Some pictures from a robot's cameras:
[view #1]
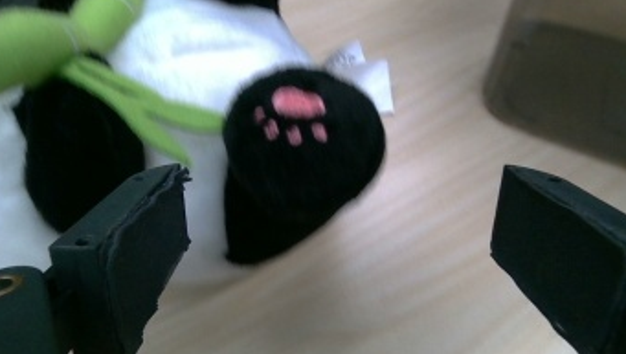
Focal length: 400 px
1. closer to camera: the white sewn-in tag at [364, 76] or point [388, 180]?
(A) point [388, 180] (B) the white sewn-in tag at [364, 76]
(A) point [388, 180]
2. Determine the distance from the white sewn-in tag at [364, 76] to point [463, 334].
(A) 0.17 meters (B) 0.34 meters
(A) 0.17 meters
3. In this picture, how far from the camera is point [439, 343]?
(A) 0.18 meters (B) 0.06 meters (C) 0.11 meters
(A) 0.18 meters
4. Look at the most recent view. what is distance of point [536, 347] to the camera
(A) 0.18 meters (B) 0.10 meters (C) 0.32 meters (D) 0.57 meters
(A) 0.18 meters
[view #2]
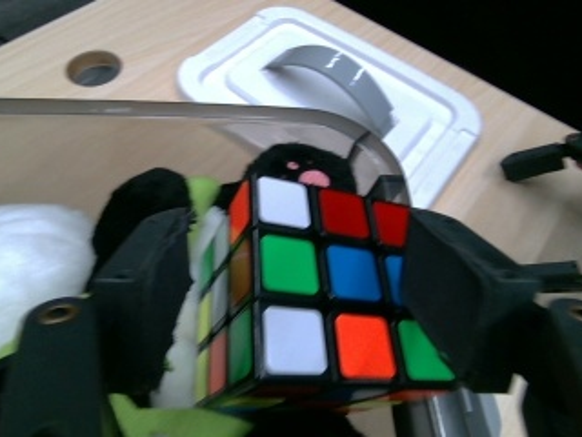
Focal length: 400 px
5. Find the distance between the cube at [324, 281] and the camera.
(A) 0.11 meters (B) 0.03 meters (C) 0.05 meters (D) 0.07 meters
(A) 0.11 meters
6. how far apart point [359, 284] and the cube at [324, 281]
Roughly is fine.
0.01 meters
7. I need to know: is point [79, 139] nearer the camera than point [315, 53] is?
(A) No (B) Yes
(B) Yes
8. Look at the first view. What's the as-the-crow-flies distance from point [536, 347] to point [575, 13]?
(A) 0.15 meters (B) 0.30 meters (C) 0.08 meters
(A) 0.15 meters
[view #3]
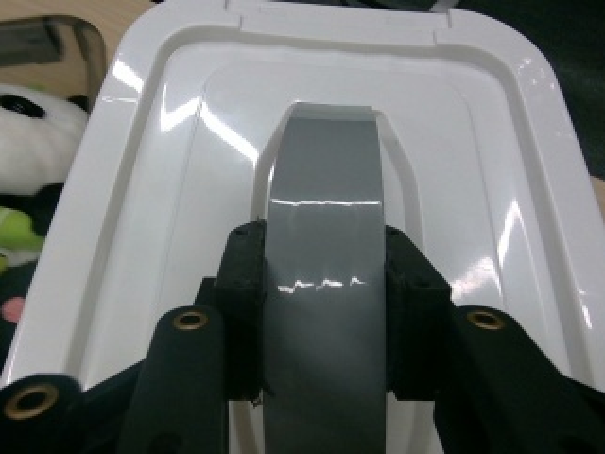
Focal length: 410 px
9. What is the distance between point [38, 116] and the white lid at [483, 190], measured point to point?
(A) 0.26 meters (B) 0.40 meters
(A) 0.26 meters
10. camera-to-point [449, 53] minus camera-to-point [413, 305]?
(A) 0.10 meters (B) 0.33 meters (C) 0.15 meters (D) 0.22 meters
(A) 0.10 meters
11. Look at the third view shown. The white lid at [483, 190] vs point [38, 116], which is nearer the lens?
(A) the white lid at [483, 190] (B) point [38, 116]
(A) the white lid at [483, 190]
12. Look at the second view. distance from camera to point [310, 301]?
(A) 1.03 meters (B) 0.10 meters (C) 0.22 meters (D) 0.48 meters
(B) 0.10 meters
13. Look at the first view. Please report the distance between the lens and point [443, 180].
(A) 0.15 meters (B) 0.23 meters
(B) 0.23 meters
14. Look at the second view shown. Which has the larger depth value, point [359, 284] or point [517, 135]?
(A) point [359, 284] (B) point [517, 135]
(B) point [517, 135]
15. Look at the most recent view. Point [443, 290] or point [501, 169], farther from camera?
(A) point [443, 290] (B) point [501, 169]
(B) point [501, 169]
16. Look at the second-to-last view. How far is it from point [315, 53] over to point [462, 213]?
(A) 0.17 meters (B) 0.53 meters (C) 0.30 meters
(A) 0.17 meters
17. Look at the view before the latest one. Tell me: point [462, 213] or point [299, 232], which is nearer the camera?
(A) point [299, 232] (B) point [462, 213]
(A) point [299, 232]
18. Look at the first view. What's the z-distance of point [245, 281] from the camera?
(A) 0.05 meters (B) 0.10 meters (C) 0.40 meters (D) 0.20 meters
(D) 0.20 meters
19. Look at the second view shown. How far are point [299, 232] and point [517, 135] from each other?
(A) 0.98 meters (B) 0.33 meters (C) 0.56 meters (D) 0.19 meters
(B) 0.33 meters
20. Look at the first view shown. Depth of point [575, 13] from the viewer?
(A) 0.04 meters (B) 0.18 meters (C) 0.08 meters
(B) 0.18 meters
